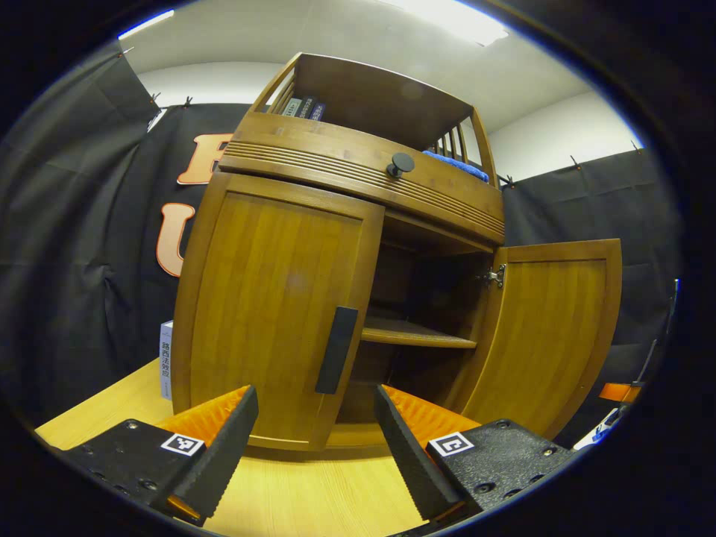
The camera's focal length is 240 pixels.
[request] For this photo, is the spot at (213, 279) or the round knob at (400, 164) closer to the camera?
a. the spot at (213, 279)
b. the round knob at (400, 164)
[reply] a. the spot at (213, 279)
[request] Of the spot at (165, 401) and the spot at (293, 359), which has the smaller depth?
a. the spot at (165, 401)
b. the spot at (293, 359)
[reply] b. the spot at (293, 359)
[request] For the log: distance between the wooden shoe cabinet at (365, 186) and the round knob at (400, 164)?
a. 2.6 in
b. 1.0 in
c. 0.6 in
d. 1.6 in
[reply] a. 2.6 in
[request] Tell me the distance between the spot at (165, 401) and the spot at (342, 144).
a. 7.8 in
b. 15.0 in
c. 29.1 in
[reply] c. 29.1 in
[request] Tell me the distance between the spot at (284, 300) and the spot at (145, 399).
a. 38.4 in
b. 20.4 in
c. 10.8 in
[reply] b. 20.4 in
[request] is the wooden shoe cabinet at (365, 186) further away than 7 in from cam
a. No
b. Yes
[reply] b. Yes
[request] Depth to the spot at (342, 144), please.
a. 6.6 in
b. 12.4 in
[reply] b. 12.4 in
